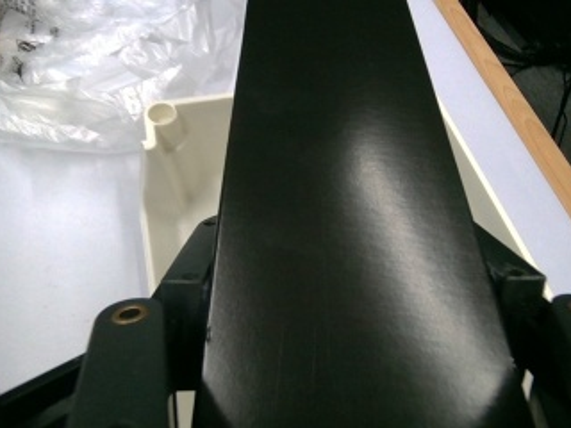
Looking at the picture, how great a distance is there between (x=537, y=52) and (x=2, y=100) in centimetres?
171.1

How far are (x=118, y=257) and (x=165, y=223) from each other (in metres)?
0.040

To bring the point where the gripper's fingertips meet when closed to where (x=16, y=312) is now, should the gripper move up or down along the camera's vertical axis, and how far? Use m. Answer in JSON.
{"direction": "down", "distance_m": 0.057}

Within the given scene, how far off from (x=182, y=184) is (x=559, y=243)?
309mm

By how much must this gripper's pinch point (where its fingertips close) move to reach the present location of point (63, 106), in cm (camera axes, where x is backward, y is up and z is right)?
(-15.0, 7.8, -16.0)

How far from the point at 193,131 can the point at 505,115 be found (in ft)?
1.083

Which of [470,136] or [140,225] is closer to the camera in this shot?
[140,225]

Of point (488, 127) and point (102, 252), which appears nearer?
point (102, 252)

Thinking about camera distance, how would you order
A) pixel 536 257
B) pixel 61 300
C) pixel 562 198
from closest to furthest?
pixel 61 300, pixel 536 257, pixel 562 198

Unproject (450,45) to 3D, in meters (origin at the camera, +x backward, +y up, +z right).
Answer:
(-0.419, 0.186, 0.182)

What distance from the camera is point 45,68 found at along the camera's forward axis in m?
0.340

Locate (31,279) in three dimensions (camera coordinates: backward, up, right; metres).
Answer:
(-0.264, -0.044, -0.170)

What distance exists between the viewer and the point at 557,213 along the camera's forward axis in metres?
0.331

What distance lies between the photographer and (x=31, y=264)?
268 mm

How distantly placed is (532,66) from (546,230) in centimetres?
148.4

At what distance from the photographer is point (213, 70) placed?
0.351 m

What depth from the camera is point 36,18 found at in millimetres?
353

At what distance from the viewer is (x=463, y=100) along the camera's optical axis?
382 mm

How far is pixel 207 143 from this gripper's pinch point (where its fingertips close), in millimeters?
185

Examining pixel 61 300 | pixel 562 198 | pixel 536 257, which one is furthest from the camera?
pixel 562 198

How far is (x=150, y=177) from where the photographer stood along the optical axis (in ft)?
0.806

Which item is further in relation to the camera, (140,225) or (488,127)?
(488,127)

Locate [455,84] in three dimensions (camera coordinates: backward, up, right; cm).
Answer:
(-39.1, 13.3, 17.5)

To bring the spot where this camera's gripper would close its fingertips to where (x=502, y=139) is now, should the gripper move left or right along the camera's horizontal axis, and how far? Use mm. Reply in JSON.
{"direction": "right", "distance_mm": 195}

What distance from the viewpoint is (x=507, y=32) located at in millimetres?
1543

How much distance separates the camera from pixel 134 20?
0.374 metres

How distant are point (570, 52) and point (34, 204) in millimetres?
1786
